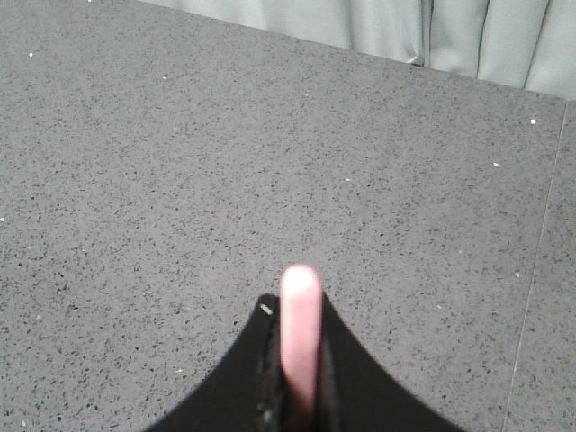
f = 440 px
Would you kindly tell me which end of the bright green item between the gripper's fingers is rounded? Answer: The item between the gripper's fingers is actually pink rather than green, and its upper end is rounded.
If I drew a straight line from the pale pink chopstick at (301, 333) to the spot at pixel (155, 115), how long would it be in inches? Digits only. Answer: 16
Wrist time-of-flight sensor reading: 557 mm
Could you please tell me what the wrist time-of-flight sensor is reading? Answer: 557 mm
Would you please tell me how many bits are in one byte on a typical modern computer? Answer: Eight bits
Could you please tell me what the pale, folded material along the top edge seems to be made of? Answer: It seems to be made of fabric, like a curtain.
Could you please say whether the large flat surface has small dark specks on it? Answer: Yes, the surface has many small dark specks.
